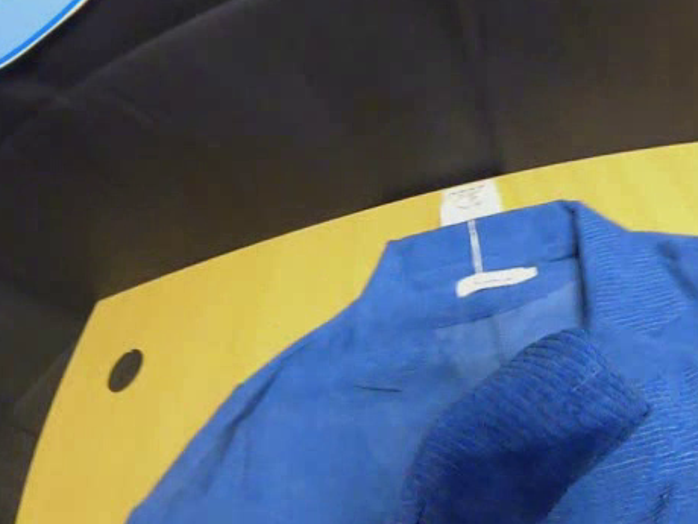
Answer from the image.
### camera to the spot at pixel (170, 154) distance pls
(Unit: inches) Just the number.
16.9

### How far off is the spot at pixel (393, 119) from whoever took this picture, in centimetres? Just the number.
40.0

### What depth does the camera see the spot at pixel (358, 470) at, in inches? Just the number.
10.4

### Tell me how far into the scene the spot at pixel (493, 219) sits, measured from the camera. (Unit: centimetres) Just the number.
37.3

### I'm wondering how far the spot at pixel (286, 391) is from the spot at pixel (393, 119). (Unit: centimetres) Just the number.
26.5

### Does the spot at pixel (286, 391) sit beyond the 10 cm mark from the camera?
yep

